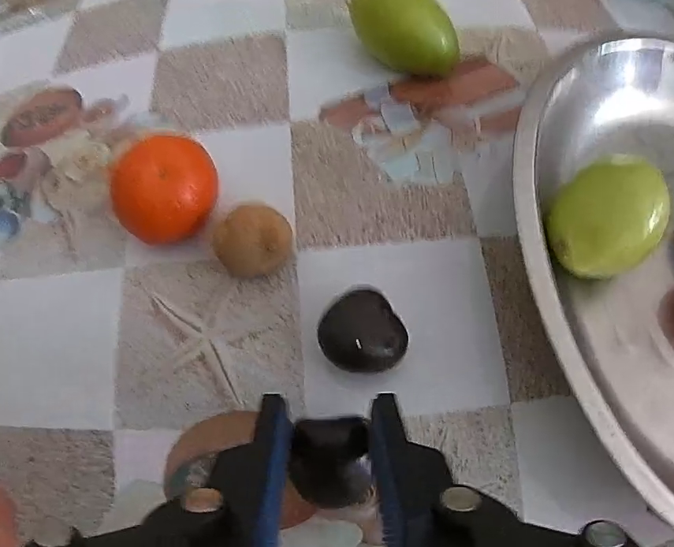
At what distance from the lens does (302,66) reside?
0.213 metres

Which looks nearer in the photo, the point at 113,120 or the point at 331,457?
the point at 331,457

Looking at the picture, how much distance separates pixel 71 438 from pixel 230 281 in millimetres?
83

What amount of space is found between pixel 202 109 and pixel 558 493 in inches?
8.27

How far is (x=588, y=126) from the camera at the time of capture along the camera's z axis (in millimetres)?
186

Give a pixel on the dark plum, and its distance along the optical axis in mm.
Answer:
(329, 453), 125 mm

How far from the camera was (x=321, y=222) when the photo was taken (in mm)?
179

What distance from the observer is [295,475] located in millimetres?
127

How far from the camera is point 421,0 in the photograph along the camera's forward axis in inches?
7.31

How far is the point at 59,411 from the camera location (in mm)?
150

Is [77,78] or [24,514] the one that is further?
[77,78]

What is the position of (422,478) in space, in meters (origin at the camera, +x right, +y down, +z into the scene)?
(0.017, 0.040, 0.088)

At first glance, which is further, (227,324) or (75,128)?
(75,128)

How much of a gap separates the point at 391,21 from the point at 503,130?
0.067m

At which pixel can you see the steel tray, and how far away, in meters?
(625, 374), 0.151 meters

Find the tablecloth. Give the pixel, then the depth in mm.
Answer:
[73,311], 166 mm

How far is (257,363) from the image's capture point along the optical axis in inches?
6.22

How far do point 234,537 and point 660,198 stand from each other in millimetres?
164

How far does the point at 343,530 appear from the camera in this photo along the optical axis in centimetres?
13.4

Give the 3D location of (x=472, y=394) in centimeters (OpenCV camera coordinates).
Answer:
(4.5, 4.0, 15.2)
